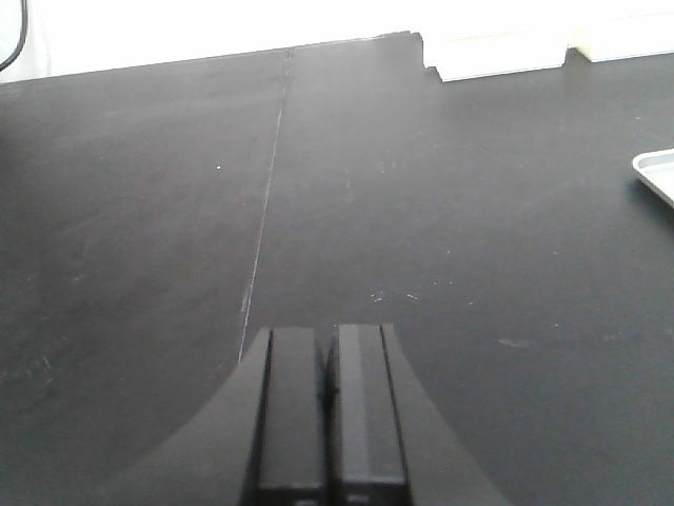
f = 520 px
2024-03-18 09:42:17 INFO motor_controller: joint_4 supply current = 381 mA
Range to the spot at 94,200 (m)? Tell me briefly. Roughly 0.463 m.
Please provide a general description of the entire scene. The view looks out over a largely empty, dark work surface marked with small specks and a thin, pale line, with the two gripper fingers at the bottom of the frame. Pale, container-like objects stand along the far edge at the upper right, and part of a light-coloured, tray-like object with a rim is visible at the right edge. The background is bright white, and a dark cable appears in the upper left corner.
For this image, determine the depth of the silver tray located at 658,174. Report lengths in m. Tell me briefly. Depth: 0.377 m.
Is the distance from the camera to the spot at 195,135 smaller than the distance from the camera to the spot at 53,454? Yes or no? no
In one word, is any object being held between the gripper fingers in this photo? No
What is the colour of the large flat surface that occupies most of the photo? Dark grey to black
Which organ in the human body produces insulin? The pancreas
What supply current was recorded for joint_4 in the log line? The recorded supply current for joint_4 was 381 mA.
